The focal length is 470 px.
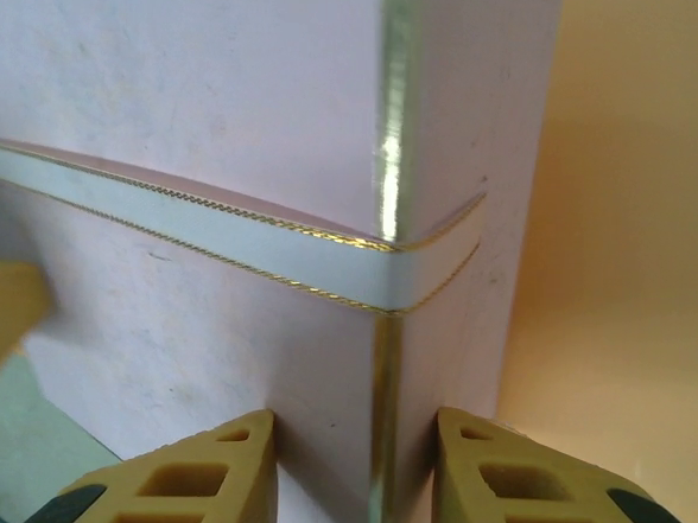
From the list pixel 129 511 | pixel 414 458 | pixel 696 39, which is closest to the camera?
pixel 129 511

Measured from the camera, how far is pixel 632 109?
0.13 m

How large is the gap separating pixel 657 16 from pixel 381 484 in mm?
140

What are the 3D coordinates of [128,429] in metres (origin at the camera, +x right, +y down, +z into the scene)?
(-0.065, 0.050, 0.137)

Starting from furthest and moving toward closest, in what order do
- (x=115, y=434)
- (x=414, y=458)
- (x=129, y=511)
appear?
1. (x=115, y=434)
2. (x=414, y=458)
3. (x=129, y=511)

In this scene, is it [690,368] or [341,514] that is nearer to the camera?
[341,514]

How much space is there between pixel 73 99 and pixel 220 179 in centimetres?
4.0

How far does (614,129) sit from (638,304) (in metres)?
0.05

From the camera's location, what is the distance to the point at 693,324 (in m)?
0.13

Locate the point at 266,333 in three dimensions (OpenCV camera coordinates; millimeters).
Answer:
(-14, 12, 80)

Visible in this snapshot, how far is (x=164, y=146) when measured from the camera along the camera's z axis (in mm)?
81

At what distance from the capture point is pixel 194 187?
0.258 ft

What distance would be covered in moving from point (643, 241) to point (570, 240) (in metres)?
0.02

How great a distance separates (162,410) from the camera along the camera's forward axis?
4.64 inches

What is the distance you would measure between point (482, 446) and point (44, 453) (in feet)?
1.17

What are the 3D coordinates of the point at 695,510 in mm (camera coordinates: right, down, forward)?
(96, 69, 127)

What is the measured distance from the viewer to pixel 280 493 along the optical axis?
0.307 ft

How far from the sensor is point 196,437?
80 millimetres

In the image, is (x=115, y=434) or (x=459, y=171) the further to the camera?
(x=115, y=434)

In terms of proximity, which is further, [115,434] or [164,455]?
[115,434]

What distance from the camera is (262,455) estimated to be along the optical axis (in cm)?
7.7

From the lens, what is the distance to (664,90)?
0.417 feet

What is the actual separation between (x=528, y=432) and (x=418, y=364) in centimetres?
10.0
